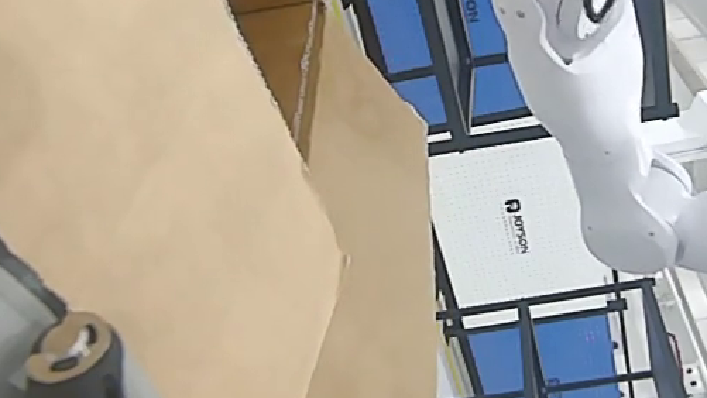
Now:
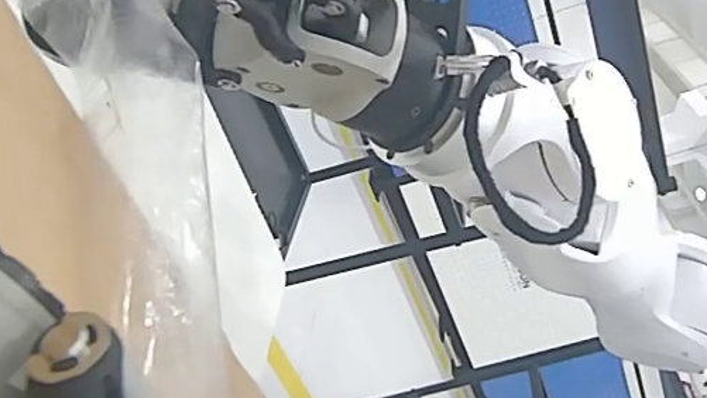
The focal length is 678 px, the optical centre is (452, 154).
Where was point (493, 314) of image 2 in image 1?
[489, 279]
